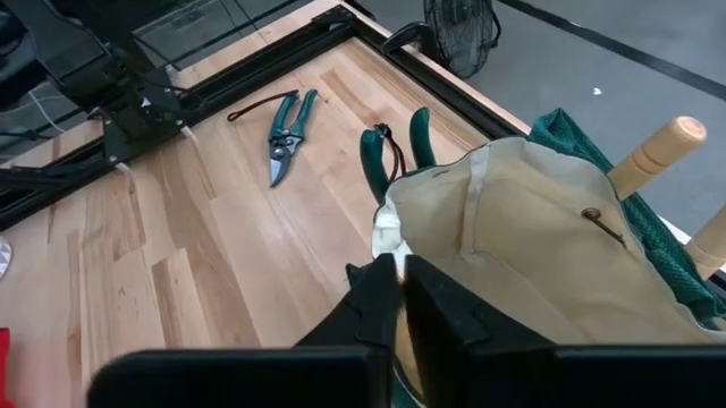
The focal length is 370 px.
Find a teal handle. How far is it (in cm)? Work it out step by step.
Location: (424, 158)
Edge pixels: (417, 111), (425, 167)
Apparent size = sqrt((425 - 417)^2 + (167 - 111)^2) = 57 px
True size: about 3.5 cm
Distance from the camera = focal length * true size / apparent size = 370 * 3.5 / 57 = 22.7 cm
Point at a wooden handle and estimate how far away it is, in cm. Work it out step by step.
Location: (678, 136)
Edge pixels: (646, 140), (666, 168)
Apparent size = sqrt((666 - 646)^2 + (168 - 140)^2) = 34 px
True size: about 1.7 cm
Distance from the camera = focal length * true size / apparent size = 370 * 1.7 / 34 = 18.5 cm
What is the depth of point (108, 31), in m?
0.698
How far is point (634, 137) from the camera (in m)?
1.374
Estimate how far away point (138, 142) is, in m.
0.548
